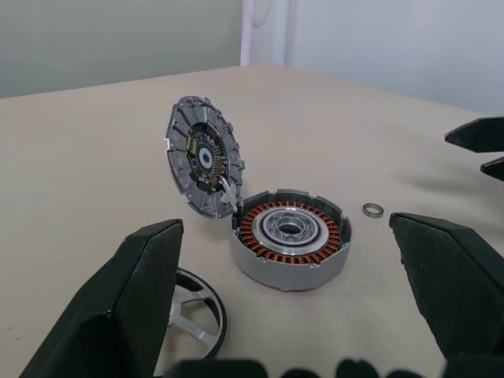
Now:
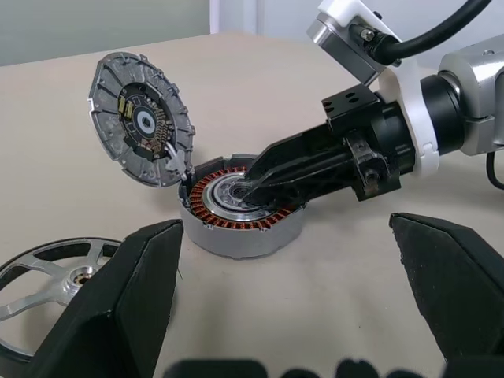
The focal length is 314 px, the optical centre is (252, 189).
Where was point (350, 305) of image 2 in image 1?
[395, 344]
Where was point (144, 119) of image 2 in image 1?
[204, 155]
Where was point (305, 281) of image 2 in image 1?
[350, 317]
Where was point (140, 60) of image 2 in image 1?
[204, 102]
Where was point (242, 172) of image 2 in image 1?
[287, 207]
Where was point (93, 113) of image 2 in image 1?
[168, 151]
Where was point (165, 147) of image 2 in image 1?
[220, 181]
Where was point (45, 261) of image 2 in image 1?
hidden
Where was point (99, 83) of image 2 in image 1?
[174, 124]
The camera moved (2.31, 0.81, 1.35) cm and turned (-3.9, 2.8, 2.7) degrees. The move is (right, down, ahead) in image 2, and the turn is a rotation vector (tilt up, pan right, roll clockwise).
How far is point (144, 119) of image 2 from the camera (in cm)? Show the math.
Match in image 1: (204, 155)
Lens distortion: small
With the camera's turn undone = (204, 155) rotated by (3.9, -2.8, -2.7) degrees = (186, 136)
Parallax in x = 186 - 144 = 42 px
Pixels from centre = 186 - 252 = -66 px
Depth = (focal length * move right - pixels from centre * move ahead) / parallax = (314 * 2.31 - (-66) * 1.35) / 42 = (725.34 - (-89.1)) / 42 = 814.44 / 42 = 19.4 cm
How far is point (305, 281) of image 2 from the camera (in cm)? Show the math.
Match in image 1: (350, 317)
Lens distortion: small
With the camera's turn undone = (350, 317) rotated by (3.9, -2.8, -2.7) degrees = (336, 287)
Parallax in x = 336 - 305 = 31 px
Pixels from centre = 336 - 252 = 84 px
Depth = (focal length * move right - pixels from centre * move ahead) / parallax = (314 * 2.31 - 84 * 1.35) / 31 = (725.34 - 113.4) / 31 = 611.94 / 31 = 19.7 cm
